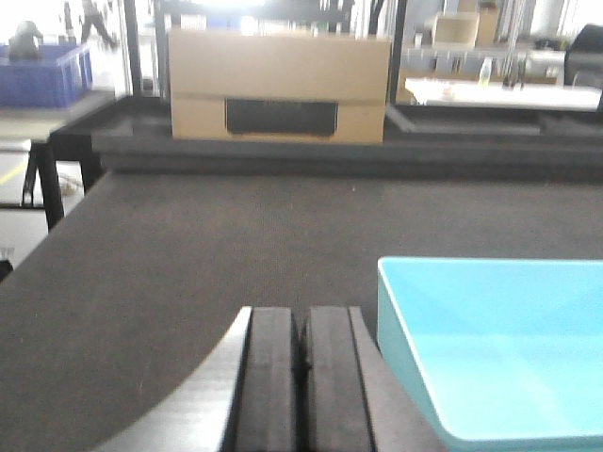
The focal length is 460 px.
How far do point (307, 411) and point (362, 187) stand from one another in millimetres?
914

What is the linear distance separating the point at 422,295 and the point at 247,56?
0.620 m

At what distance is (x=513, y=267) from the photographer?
532 mm

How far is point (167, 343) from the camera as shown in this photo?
1.729 feet

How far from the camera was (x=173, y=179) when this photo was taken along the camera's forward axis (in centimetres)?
98.1

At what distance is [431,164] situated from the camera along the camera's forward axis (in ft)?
3.397

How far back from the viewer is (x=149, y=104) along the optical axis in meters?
1.729

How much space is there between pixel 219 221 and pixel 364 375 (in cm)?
73.1

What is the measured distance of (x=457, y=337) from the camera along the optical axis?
1.814 ft

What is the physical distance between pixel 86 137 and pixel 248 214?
69.9cm

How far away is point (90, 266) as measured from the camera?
0.670m

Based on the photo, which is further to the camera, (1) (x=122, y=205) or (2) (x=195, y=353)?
(1) (x=122, y=205)

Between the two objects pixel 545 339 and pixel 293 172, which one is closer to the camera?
pixel 545 339

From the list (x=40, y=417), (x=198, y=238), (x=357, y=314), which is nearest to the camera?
(x=357, y=314)

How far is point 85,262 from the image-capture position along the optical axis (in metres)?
0.678

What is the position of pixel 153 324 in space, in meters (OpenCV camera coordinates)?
(-0.162, 0.139, 0.556)

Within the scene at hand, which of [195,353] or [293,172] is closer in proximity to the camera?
[195,353]

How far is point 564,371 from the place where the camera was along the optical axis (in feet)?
1.676

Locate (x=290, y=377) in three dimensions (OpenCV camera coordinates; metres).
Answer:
(0.000, 0.033, 0.090)

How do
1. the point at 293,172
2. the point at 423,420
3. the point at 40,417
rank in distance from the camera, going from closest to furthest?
the point at 423,420
the point at 40,417
the point at 293,172

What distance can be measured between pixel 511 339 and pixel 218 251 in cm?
41.3

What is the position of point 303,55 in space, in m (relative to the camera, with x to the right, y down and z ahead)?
(0.027, -0.310, 0.952)

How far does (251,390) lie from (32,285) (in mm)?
635
